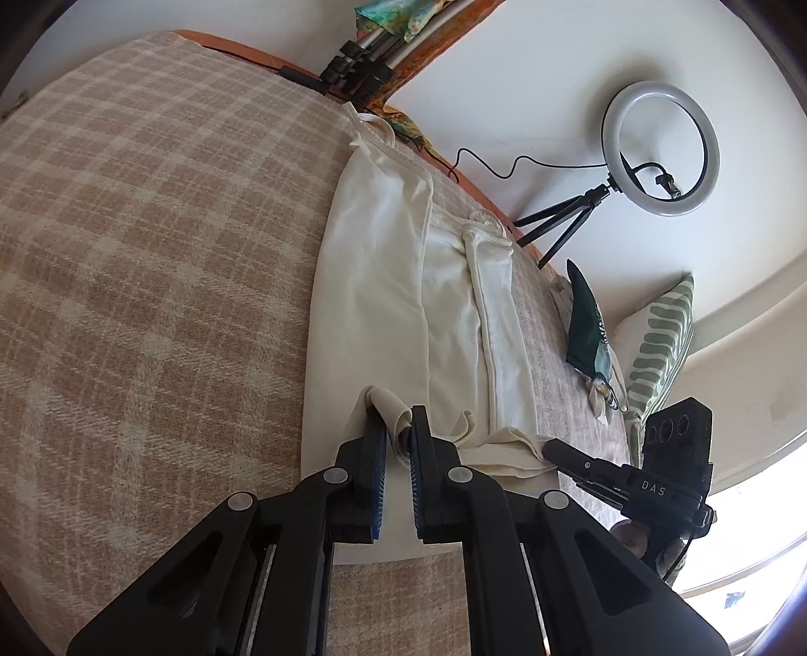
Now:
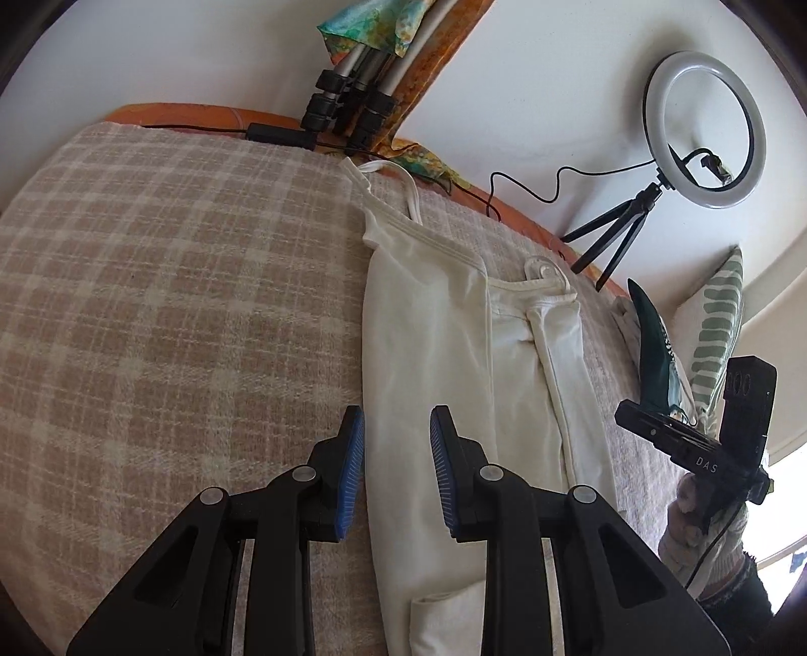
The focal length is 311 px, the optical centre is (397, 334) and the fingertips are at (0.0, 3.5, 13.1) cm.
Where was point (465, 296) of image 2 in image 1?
[413, 196]
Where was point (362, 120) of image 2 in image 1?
[366, 83]
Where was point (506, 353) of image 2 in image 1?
[439, 248]
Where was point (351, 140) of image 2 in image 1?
[354, 96]
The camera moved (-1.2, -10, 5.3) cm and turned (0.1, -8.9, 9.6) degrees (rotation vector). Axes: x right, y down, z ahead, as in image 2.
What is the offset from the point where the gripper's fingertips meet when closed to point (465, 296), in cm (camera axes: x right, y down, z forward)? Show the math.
In image 1: (413, 196)
Lens distortion: too large to triangulate
Depth by eye ≈ 19.8 cm
Right of the camera = (x − centre x) × depth / focal length = (465 − 397) × 19.8 / 311 = 4.3 cm
Down from the camera = (y − centre y) × depth / focal length = (296 − 334) × 19.8 / 311 = -2.4 cm
Offset = (right, down, depth) − fingertips = (4.3, -2.4, 19.8) − (0.0, 3.5, 13.1) = (4.3, -5.9, 6.7) cm
Between the fingers? no
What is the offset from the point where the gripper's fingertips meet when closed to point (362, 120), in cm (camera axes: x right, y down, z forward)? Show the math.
In image 1: (366, 83)
Lens distortion: too large to triangulate
Depth by eye ≈ 24.2 cm
Right of the camera ≈ -3.3 cm
Down from the camera ≈ -20.2 cm
Offset = (right, down, depth) − fingertips = (-3.3, -20.2, 24.2) − (0.0, 3.5, 13.1) = (-3.3, -23.7, 11.1) cm
Between the fingers? no
